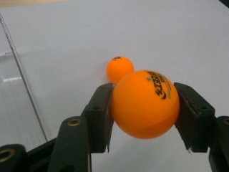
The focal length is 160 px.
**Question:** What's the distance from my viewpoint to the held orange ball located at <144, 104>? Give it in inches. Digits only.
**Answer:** 2.6

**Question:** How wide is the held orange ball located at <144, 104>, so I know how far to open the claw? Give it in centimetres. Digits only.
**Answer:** 3.4

